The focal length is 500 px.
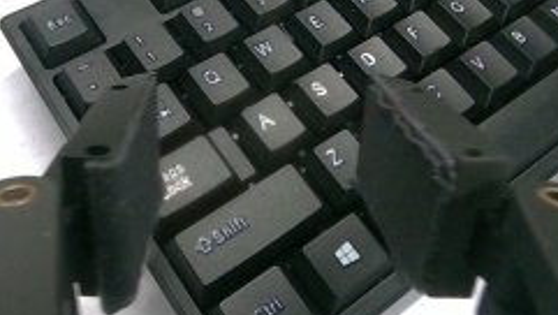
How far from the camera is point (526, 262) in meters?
0.070

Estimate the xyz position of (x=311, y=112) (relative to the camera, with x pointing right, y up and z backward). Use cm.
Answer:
(0.8, 1.2, -14.0)

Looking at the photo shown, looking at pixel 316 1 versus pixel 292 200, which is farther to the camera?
pixel 316 1

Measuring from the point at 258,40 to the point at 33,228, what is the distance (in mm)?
94

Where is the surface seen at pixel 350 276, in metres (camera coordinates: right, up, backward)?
(0.017, -0.028, -0.121)

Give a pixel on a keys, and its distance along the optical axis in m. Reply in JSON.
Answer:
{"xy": [478, 12], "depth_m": 0.163}

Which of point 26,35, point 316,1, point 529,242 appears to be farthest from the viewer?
point 316,1

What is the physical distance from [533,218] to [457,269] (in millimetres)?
18

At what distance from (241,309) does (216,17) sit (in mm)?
83

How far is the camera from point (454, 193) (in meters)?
0.080

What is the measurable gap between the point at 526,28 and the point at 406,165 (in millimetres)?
100

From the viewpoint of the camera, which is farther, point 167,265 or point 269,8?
point 269,8

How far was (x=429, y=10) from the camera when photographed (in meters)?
0.165

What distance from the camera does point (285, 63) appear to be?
0.143 meters

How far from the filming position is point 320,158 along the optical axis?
13.2 centimetres

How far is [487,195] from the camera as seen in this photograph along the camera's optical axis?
81mm

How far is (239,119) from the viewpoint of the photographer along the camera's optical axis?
135 mm

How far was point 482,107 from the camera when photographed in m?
0.153
